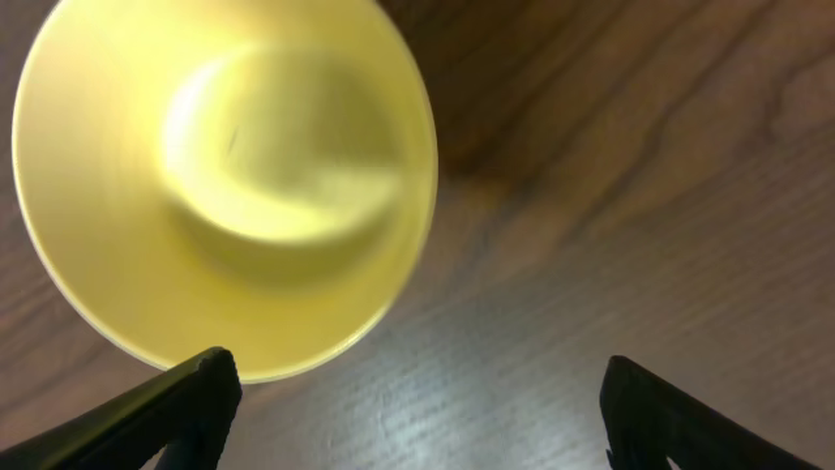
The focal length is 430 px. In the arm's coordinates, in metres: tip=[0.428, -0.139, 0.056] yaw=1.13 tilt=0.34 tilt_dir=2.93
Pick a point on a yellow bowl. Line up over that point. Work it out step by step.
Yellow bowl: pixel (225, 132)
Spot straight below the gripper: (428, 309)
Gap right in the image ≈ -0.076 m
Gap up in the image ≈ 0.066 m
Image right, in the arm's axes = (cos(yaw), sin(yaw)) = (cos(1.13), sin(1.13)) = (0.427, 0.904)
Image up, in the arm's axes = (-sin(yaw), cos(yaw)) = (-0.904, 0.427)
Move = gap right × image right + gap up × image up = -0.076 × (0.427, 0.904) + 0.066 × (-0.904, 0.427) = (-0.092, -0.041) m
New position = tip + move = (0.428, -0.139) + (-0.092, -0.041) = (0.336, -0.180) m
Distance to move = √((-0.092)² + (-0.041)²) = 0.101 m
Already lined up (within 0.02 m)? 0.101 ≥ 0.02, so no
